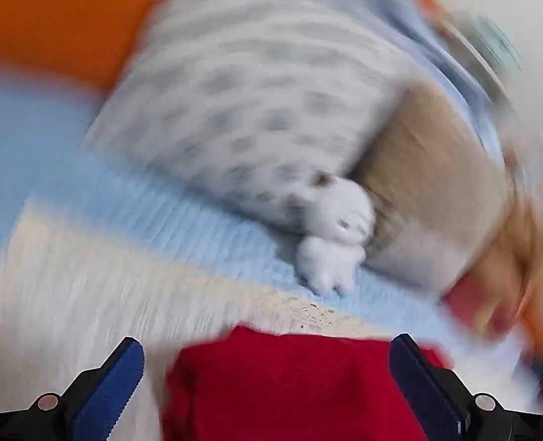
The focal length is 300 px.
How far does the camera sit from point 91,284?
24.7 centimetres

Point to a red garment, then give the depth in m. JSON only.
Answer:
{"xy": [301, 437], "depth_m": 0.207}

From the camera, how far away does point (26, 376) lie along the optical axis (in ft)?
0.499

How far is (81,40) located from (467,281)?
948 millimetres

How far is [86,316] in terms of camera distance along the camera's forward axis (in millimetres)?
221

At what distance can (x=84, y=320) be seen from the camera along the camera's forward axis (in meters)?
0.218

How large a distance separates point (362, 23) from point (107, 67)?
0.419m

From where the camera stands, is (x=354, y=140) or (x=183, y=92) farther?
(x=354, y=140)

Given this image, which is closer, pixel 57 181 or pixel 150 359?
pixel 150 359

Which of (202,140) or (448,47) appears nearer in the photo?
(202,140)

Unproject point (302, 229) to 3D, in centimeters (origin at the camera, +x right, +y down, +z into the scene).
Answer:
(4.6, 1.3, 45.1)

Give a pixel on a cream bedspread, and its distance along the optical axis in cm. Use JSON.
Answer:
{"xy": [103, 289], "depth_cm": 25.2}

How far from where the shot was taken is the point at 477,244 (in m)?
0.520

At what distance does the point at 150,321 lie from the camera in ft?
0.841

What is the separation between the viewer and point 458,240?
0.497 m

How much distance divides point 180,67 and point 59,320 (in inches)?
12.21

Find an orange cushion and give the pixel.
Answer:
(64,13)

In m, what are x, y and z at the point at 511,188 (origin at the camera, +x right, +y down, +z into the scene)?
(0.522, -0.087, 0.511)

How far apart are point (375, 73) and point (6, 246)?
51.6cm

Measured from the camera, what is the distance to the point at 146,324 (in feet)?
0.825
